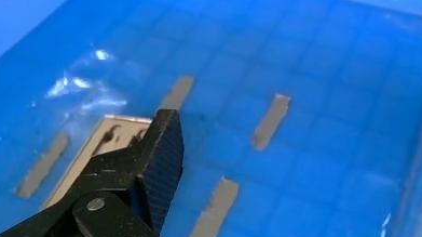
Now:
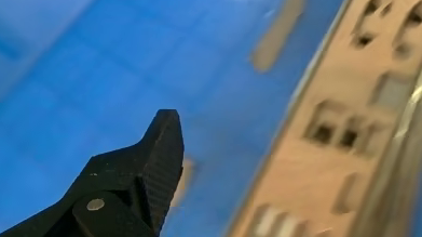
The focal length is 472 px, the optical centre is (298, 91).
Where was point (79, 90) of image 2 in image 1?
out of view
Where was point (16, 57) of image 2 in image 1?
out of view
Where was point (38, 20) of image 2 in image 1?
out of view
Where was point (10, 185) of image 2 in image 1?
out of view
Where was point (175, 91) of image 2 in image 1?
out of view
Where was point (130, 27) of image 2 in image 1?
out of view
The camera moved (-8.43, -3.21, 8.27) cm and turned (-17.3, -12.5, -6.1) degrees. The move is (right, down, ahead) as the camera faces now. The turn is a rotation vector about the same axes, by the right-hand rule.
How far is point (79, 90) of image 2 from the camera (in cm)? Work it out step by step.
In image 1: out of view, so can't triangulate
Depth by eye ≈ 25.6 cm
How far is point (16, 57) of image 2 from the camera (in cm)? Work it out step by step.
In image 1: out of view, so can't triangulate
Depth by eye ≈ 25.9 cm
